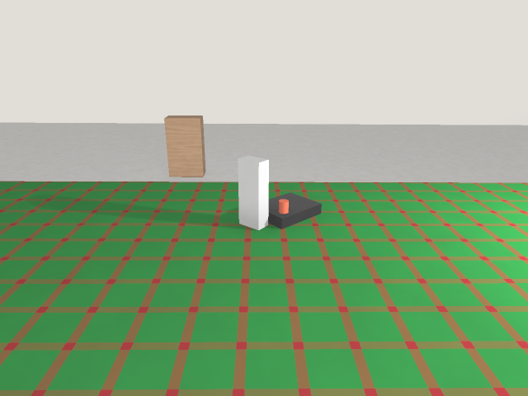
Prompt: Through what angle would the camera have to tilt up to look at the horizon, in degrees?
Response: 21

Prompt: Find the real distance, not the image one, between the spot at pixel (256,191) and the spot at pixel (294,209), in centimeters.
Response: 8

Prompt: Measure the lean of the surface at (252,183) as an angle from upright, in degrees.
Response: 0

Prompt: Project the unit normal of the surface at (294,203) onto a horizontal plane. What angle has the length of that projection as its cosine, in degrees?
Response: 90

